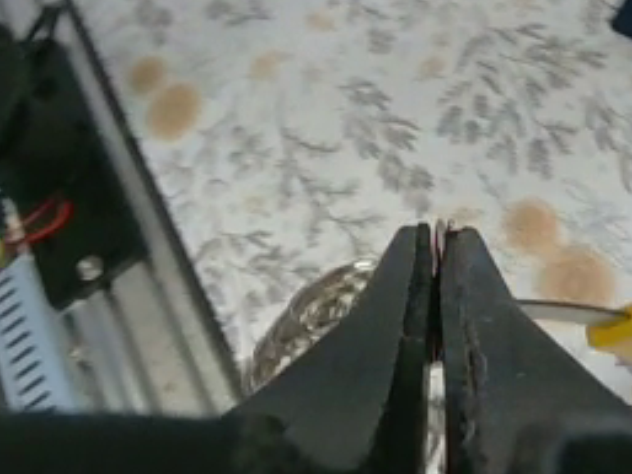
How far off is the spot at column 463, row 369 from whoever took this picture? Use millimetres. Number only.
92
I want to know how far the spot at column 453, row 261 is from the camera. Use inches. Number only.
4.9
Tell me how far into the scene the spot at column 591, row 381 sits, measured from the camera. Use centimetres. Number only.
8.6
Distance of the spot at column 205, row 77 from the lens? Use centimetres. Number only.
63.7
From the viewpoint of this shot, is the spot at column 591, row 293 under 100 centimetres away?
Yes.
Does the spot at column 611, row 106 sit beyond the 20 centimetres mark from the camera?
Yes.
